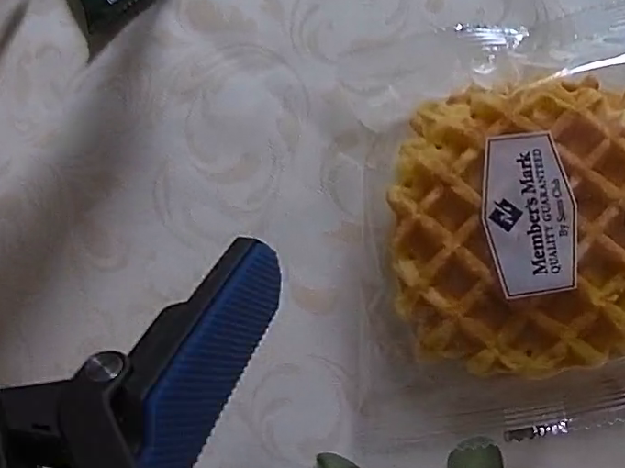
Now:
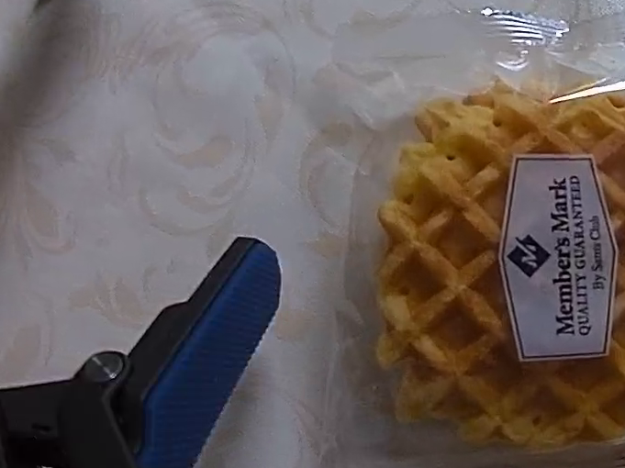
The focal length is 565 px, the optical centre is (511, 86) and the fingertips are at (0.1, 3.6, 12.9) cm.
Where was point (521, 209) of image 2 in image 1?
[496, 180]
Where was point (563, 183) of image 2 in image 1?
[527, 155]
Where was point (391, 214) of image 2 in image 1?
[396, 195]
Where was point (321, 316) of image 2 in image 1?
[348, 289]
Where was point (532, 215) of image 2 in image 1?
[505, 183]
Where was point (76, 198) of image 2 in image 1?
[126, 221]
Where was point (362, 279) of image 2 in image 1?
[379, 253]
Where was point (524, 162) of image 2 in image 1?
[495, 143]
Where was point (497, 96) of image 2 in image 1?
[473, 95]
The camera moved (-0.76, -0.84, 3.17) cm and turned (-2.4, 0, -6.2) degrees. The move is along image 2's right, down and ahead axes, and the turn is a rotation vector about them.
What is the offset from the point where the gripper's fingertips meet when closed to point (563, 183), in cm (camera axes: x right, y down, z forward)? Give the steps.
Same point in image 1: (527, 155)
Lens distortion: small
With the camera's turn undone = (527, 155) rotated by (2.4, 0, 6.2) degrees = (521, 132)
Shift in y = 132 − 183 = -51 px
Pixels from centre = 132 − 86 = 46 px
Depth = (focal length × move down − pixels from centre × move ahead) ÷ shift = (565 × (-0.84) − 46 × 3.17) ÷ (-51) = (-474.6 − 145.82) ÷ (-51) = -620.42 ÷ (-51) = 12.2 cm
Right of the camera = (x − centre x) × depth ÷ focal length = (563 − 511) × 12.2 ÷ 565 = 1.1 cm
Down from the camera = (y − centre y) × depth ÷ focal length = (183 − 86) × 12.2 ÷ 565 = 2.1 cm
From the fingertips = (right, down, depth) − fingertips = (1.1, 2.1, 12.2) − (0.1, 3.6, 12.9) = (1.0, -1.5, -0.7) cm
Between the fingers? maybe
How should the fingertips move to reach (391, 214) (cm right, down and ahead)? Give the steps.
Same point in image 1: (396, 195)
Lens distortion: small
With the camera's turn undone = (396, 195) rotated by (2.4, 0, 6.2) degrees = (387, 158)
Shift in y = 158 − 214 = -56 px
Pixels from centre = 158 − 86 = 72 px
Depth = (focal length × move down − pixels from centre × move ahead) ÷ shift = (565 × (-0.84) − 72 × 3.17) ÷ (-56) = (-474.6 − 228.24) ÷ (-56) = -702.84 ÷ (-56) = 12.6 cm
Right of the camera = (x − centre x) × depth ÷ focal length = (391 − 511) × 12.6 ÷ 565 = -2.7 cm
Down from the camera = (y − centre y) × depth ÷ focal length = (214 − 86) × 12.6 ÷ 565 = 2.9 cm
From the fingertips = (right, down, depth) − fingertips = (-2.7, 2.9, 12.6) − (0.1, 3.6, 12.9) = (-2.8, -0.7, -0.3) cm
Between the fingers? maybe
